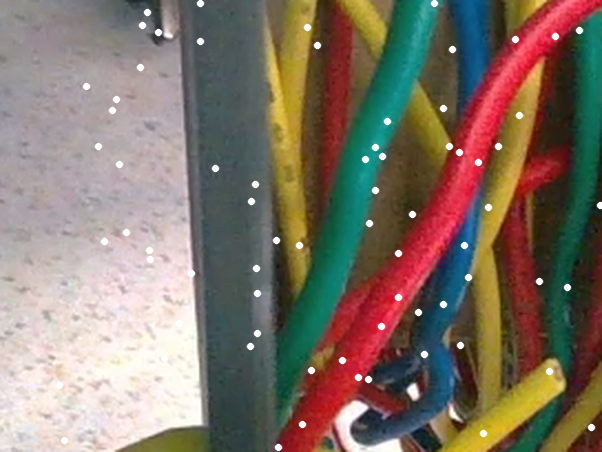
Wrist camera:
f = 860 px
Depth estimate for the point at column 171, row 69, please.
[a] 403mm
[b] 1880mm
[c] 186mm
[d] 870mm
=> a
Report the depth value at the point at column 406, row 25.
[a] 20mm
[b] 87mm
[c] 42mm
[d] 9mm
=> b
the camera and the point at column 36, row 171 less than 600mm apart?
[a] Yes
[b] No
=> a
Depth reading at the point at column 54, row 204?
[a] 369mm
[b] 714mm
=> a
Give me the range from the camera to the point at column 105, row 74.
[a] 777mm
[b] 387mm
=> b
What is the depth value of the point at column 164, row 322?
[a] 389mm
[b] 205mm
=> a
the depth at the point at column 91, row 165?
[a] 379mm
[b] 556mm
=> a
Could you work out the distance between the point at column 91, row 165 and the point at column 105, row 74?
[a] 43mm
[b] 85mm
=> a
